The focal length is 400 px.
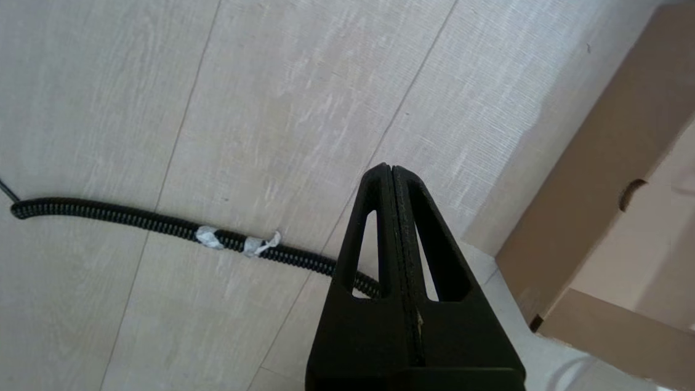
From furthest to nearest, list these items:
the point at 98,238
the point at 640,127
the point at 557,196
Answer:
the point at 98,238
the point at 557,196
the point at 640,127

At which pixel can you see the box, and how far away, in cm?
[626, 154], 33.2 cm

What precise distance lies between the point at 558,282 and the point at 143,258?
49.7 cm

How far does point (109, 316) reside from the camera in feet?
1.896

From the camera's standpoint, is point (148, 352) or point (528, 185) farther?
point (148, 352)

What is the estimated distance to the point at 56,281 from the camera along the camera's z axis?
0.559 m

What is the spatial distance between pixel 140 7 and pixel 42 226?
1.055ft

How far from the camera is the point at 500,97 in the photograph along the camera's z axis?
0.417 metres

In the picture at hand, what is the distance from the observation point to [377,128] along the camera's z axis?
17.28 inches

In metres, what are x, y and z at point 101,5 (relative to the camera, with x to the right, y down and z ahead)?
(-0.258, -0.200, 0.418)

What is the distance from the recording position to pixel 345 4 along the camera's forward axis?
397mm

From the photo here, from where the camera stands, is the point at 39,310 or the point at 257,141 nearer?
the point at 257,141

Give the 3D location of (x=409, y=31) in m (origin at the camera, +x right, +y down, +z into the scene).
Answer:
(0.062, -0.165, 0.400)

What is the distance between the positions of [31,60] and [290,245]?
355mm

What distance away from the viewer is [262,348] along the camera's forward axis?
1.904ft

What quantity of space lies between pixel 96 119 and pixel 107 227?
143 millimetres

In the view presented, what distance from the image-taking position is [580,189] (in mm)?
375

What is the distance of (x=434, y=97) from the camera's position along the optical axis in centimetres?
42.2
